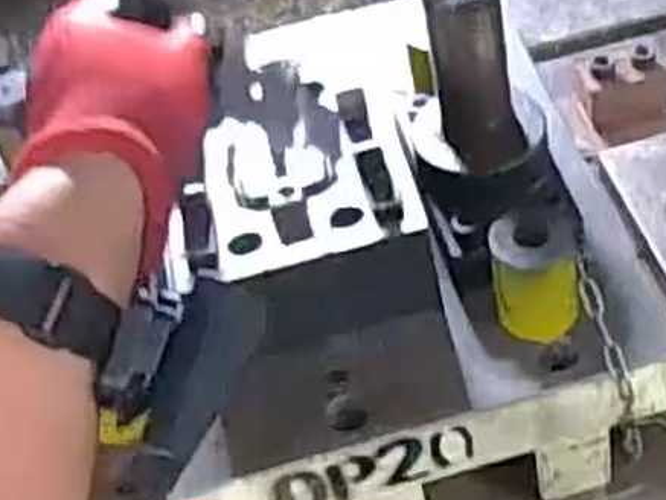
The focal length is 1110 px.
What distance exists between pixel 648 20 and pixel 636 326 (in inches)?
19.81

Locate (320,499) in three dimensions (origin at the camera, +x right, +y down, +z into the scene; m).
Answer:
(-0.006, 0.125, 0.556)

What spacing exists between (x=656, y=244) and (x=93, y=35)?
370 mm

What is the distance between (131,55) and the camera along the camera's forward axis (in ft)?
1.48

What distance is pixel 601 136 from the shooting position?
0.81 m

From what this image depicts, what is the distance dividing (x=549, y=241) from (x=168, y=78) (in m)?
0.20

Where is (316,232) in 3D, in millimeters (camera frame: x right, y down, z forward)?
(-8, -9, 558)

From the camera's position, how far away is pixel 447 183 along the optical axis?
596 millimetres

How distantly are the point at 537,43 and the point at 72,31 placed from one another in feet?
1.97

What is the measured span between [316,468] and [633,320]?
17.2cm

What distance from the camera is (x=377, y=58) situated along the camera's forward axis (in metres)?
0.82

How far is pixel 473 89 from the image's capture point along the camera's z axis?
564 mm

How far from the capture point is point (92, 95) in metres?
0.44

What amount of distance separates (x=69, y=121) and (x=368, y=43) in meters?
0.43

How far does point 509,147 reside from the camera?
1.962ft

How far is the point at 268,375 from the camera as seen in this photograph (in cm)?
54.5

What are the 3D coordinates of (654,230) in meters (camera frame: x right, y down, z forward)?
(0.201, -0.012, 0.676)

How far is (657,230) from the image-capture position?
26.59 inches
